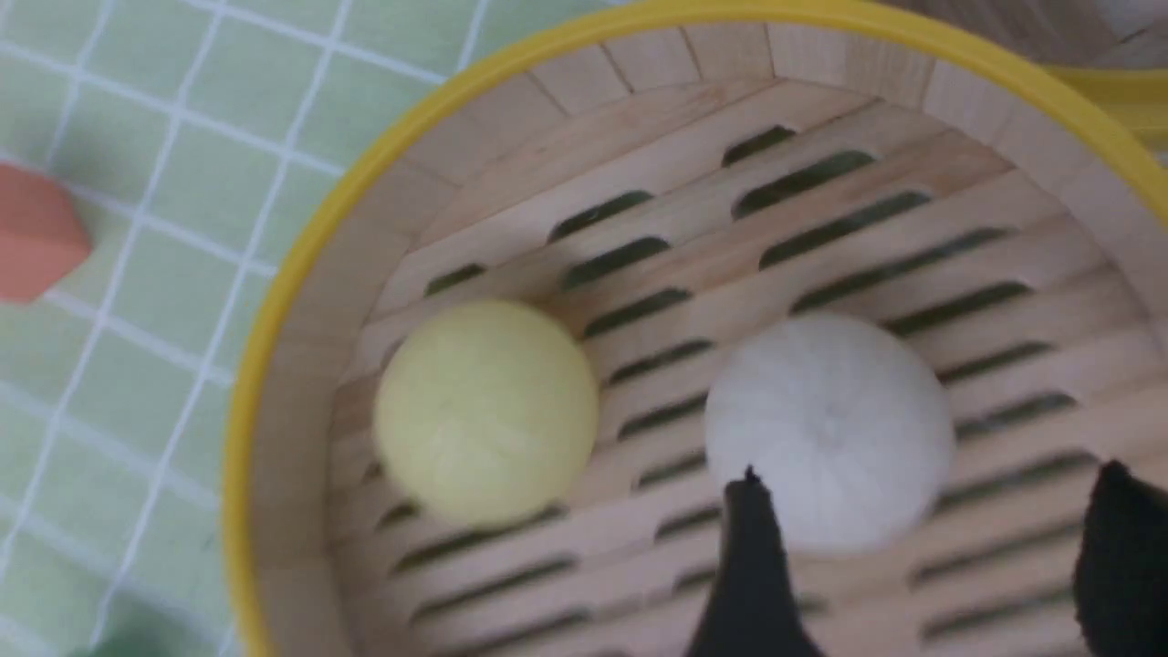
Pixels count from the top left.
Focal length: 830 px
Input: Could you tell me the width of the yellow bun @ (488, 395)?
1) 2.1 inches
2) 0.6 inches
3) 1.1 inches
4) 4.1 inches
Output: 1)
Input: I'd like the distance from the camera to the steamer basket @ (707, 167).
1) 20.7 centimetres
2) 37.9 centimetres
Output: 1)
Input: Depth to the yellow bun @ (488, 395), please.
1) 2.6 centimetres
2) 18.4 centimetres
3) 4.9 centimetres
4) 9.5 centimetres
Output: 2)
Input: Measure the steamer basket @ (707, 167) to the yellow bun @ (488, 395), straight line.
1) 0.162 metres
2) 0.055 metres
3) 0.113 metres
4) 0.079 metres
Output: 4)
